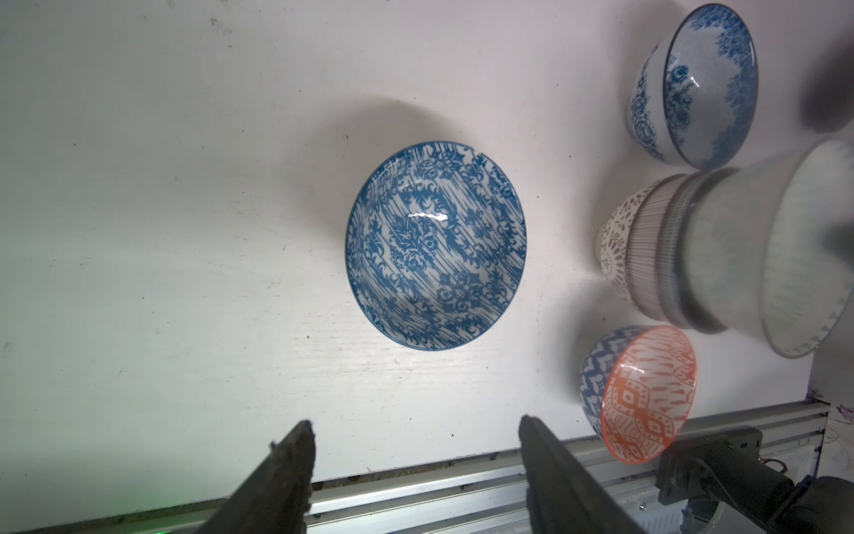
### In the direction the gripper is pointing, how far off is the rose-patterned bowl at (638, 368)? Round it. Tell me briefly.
It's 17 cm.

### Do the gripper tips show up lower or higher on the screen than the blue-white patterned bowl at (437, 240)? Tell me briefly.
The gripper tips are lower in the image.

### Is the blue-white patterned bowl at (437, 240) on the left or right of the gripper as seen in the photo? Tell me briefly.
I'd say right.

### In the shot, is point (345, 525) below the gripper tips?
Yes.

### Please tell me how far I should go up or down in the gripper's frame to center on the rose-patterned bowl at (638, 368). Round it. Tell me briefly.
The gripper should go 14 cm down.

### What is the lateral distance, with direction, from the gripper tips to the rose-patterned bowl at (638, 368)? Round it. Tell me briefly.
Best guess: 22 cm right.

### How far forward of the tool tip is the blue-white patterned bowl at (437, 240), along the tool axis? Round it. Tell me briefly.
15 cm from the fingertips.

